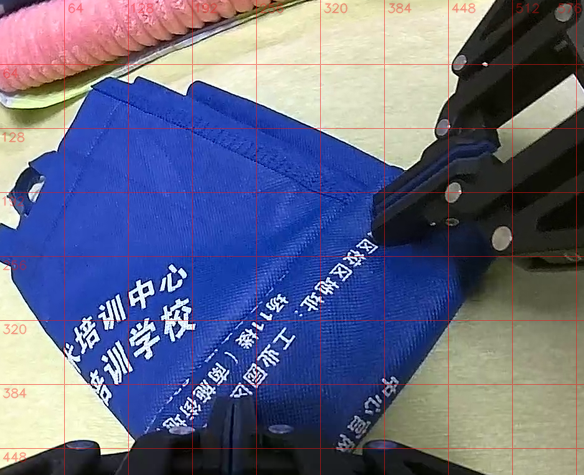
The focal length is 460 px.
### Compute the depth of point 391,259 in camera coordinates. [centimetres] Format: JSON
{"value_cm": 20}

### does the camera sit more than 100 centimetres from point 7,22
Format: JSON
{"value": false}

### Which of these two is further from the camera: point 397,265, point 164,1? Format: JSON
{"value": "point 164,1"}

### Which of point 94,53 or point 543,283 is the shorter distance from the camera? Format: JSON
{"value": "point 543,283"}

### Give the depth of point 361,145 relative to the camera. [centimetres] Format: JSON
{"value_cm": 27}

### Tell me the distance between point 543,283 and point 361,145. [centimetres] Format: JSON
{"value_cm": 13}

